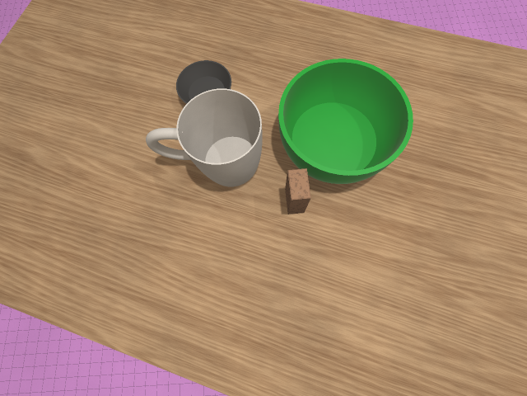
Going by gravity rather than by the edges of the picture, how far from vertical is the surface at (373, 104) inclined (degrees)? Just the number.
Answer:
20
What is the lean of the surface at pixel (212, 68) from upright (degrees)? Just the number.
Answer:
31
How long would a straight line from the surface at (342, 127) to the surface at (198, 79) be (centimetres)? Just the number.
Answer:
17.5
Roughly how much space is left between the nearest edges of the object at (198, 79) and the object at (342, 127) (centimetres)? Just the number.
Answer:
6.7
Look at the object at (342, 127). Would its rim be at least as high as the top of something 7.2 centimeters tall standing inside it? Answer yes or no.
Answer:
No
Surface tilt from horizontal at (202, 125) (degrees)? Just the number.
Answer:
86
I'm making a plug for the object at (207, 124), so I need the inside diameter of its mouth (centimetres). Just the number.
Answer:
6.8
